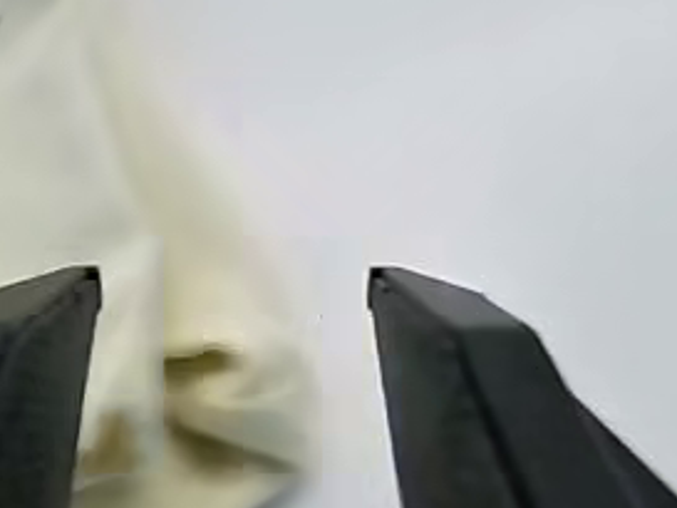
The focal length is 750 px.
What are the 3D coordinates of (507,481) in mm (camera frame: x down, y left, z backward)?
(18, -13, -62)

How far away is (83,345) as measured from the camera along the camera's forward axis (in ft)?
0.285

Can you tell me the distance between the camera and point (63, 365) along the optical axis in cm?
7.9

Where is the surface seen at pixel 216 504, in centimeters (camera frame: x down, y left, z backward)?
(3.8, 1.9, -11.4)

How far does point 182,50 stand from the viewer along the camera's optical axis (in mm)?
167

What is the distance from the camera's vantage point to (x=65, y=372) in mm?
80

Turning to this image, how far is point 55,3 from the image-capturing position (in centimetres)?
17.9

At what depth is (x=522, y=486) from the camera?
61 millimetres

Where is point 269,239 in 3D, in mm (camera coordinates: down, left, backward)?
(-3, 13, -135)

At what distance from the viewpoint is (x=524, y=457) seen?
63 millimetres

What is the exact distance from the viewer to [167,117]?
0.157 metres

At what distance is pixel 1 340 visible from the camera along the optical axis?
6.8 centimetres

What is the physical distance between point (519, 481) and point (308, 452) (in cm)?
6.0
